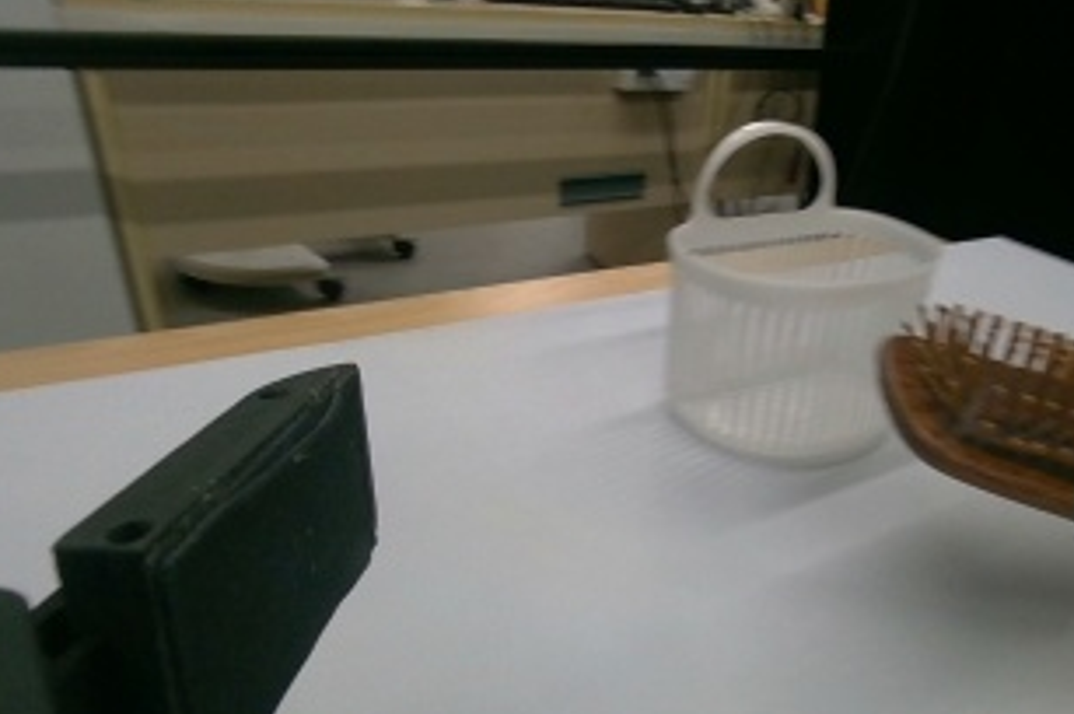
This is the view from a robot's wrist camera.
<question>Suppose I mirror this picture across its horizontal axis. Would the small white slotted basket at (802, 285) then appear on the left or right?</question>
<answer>right</answer>
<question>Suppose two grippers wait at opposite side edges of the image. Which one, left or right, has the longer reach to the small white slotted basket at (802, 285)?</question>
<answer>left</answer>
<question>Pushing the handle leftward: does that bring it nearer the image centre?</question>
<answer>yes</answer>
